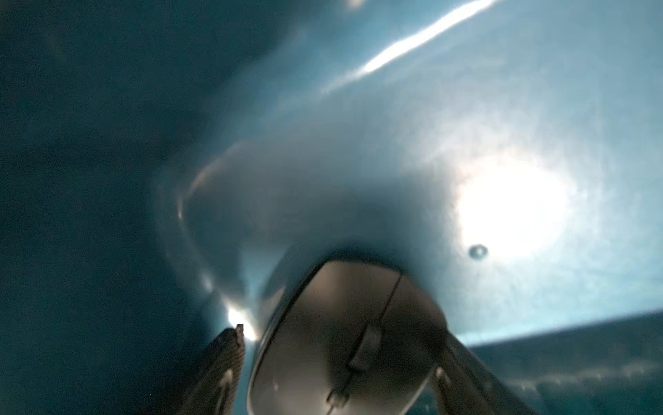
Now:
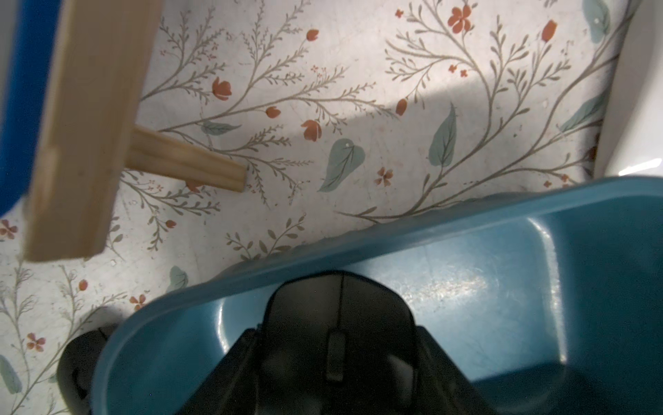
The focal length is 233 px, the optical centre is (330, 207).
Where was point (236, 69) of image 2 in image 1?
out of view
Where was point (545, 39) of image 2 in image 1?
out of view
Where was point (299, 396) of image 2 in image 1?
moved
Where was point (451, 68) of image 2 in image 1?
out of view
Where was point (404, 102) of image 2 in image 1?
out of view
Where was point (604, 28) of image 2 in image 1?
out of view
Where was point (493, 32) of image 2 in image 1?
out of view
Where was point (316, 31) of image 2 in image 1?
out of view
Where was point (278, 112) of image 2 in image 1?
out of view
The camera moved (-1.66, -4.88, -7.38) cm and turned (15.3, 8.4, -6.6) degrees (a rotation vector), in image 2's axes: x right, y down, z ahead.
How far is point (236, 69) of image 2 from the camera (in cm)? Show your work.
In image 1: out of view, so can't triangulate
Depth ≈ 13.1 cm
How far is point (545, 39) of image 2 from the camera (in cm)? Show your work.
In image 1: out of view, so can't triangulate
Depth ≈ 12.4 cm
